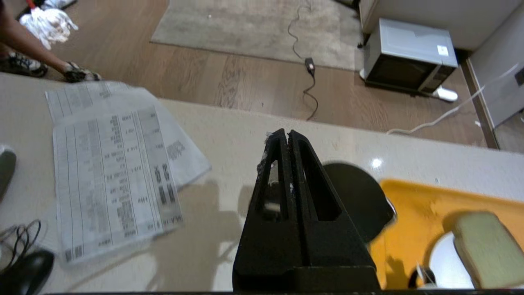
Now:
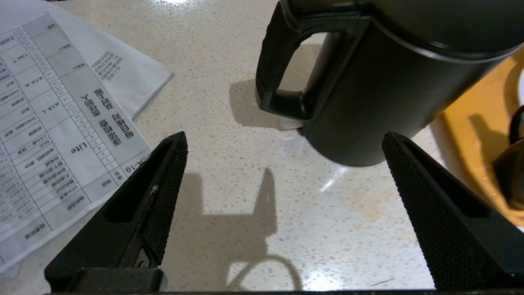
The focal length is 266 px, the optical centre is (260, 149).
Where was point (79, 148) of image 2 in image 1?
[143, 200]
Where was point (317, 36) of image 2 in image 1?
hidden
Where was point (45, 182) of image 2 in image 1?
[118, 214]
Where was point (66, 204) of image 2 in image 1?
[125, 232]
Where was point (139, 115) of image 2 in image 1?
[182, 189]
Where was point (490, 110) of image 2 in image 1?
[411, 260]
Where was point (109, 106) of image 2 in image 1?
[167, 178]
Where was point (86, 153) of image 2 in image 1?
[145, 205]
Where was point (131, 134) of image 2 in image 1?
[173, 200]
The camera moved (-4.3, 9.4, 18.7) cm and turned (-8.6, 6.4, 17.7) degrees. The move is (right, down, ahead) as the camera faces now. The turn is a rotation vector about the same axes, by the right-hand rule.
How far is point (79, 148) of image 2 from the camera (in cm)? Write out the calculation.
Match in image 1: (143, 200)
Lens distortion: small
With the camera's turn undone = (143, 200) rotated by (8.6, -6.4, -17.7) degrees = (126, 200)
Shift in y = 200 - 148 = 52 px
Pixels from centre = 200 - 149 = 51 px
Depth = (focal length * move down - pixels from centre * move ahead) / shift = (266 * 9.4 - 51 * 18.7) / 52 = (2500.4 - 953.7) / 52 = 1546.7 / 52 = 29.7 cm
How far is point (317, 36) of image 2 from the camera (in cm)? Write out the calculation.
Match in image 1: hidden, so can't triangulate
Estimated depth ≈ 37.6 cm
